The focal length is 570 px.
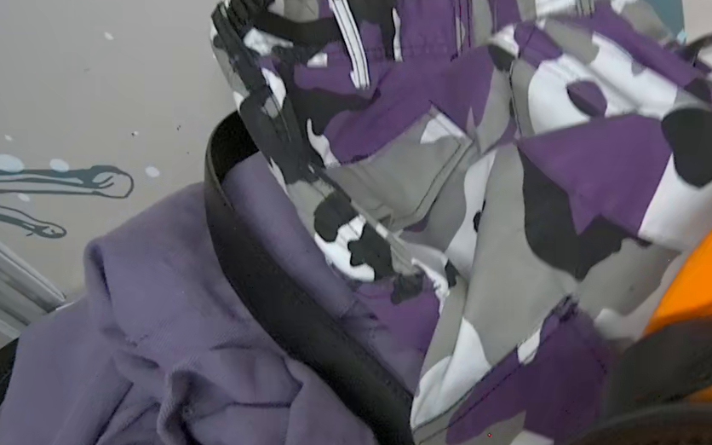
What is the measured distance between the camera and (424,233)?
362 millimetres

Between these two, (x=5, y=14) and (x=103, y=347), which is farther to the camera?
(x=5, y=14)

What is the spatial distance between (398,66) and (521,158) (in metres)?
0.170

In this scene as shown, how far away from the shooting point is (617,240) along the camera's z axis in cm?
24.5

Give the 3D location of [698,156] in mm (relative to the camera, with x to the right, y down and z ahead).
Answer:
(154, -29, 236)

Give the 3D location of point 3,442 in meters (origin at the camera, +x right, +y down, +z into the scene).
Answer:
(-0.228, 0.142, 0.440)

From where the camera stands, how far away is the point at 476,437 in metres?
0.246

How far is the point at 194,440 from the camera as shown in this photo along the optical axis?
312 millimetres

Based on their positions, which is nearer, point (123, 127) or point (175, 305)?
point (175, 305)

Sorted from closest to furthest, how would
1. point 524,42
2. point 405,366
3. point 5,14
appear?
point 405,366 < point 524,42 < point 5,14

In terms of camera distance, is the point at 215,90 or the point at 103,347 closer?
the point at 103,347

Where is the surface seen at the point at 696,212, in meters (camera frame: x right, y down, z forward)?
(0.149, -0.006, 0.228)

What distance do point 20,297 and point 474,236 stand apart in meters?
0.475

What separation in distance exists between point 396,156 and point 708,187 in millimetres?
211

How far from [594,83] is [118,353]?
32.3cm

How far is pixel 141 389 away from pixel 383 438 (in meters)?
0.168

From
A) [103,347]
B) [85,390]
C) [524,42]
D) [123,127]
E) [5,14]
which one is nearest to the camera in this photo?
[524,42]

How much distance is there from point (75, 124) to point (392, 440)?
37.2 cm

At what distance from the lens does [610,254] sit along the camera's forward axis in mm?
246

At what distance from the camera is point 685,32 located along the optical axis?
1.498ft

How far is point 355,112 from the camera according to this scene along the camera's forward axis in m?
0.404

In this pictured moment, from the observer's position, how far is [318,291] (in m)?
0.344

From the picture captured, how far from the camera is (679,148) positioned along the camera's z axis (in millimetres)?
242
